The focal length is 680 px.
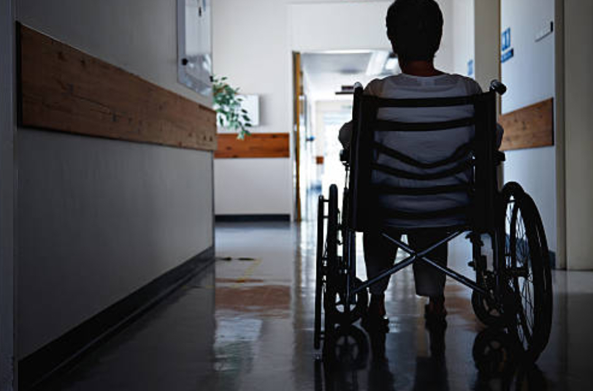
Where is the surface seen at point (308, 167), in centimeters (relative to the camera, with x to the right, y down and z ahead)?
(27, -61, 1504)

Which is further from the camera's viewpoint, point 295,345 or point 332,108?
point 332,108

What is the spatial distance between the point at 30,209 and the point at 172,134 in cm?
163

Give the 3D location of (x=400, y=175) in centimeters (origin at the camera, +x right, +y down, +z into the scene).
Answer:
(32, -6, 207)

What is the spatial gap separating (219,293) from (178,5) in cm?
160

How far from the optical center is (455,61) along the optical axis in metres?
7.48

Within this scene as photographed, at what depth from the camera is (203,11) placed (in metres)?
4.38

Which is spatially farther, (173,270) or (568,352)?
(173,270)

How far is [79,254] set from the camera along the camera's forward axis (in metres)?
2.31

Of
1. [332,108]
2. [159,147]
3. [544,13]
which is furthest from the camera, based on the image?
[332,108]

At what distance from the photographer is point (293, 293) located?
11.1 feet

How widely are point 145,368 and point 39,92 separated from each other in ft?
2.93

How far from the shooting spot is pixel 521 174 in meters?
4.85

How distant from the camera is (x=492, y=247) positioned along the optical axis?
7.16ft

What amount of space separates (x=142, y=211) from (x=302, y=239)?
121 inches

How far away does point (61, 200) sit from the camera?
2162 mm

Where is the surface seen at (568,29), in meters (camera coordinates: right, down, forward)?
(1.59, -0.97, 4.01)

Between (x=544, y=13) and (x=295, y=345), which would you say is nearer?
(x=295, y=345)

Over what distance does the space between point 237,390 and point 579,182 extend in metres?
2.92

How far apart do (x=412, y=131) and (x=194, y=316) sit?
1.31 metres

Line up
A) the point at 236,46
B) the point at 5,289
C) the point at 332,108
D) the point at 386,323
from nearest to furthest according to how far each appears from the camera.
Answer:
the point at 5,289, the point at 386,323, the point at 236,46, the point at 332,108

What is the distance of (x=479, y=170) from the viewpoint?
207 cm

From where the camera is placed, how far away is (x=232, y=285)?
364cm
